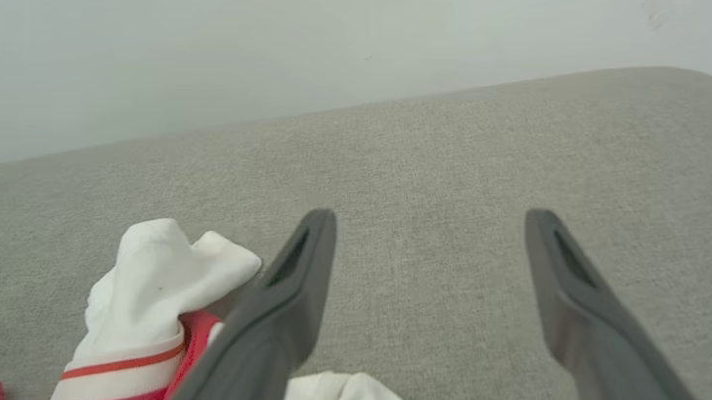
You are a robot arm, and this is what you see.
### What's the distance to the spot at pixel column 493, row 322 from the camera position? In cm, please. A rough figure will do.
Roughly 23 centimetres.

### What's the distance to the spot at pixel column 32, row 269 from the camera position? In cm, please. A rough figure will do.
Roughly 34 centimetres.

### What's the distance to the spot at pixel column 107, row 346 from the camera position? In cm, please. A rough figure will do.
Roughly 21 centimetres.

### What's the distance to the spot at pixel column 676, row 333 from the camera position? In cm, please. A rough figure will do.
Roughly 21 centimetres.

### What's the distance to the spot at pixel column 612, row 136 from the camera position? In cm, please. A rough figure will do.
Roughly 34 centimetres.

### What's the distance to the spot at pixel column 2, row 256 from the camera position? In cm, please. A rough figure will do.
Roughly 36 centimetres.

